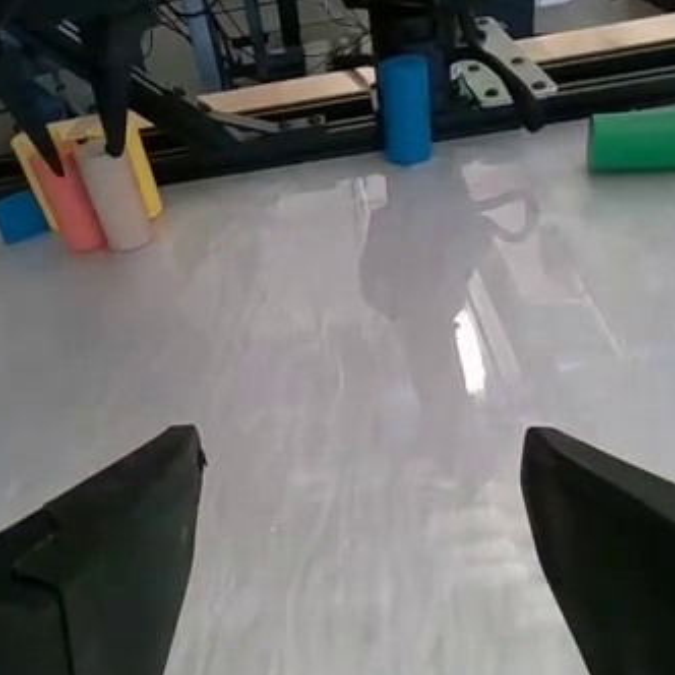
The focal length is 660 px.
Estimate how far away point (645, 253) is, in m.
0.31
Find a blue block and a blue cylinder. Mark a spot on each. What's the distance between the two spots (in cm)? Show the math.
Blue block: pixel (15, 212), depth ≈ 42.7 cm
Blue cylinder: pixel (405, 70), depth ≈ 39.7 cm
Offset across the image ≈ 26.2 cm
Depth offset = 42.7 - 39.7 = 3.0 cm
Distance = √(offset across the image² + depth offset²) = √(26.2² + 3.0²) = 26.4 cm
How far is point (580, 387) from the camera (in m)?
0.25
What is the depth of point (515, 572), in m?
0.20
